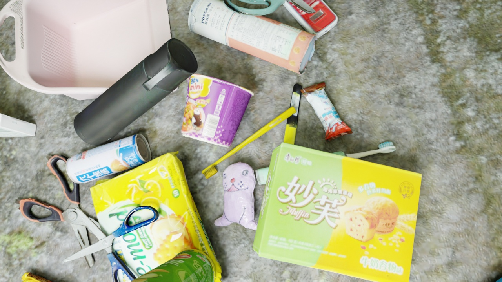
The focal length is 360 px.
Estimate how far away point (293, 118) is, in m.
0.598
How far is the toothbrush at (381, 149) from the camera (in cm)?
57.4
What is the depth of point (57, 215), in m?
0.638
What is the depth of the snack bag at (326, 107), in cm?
59.1
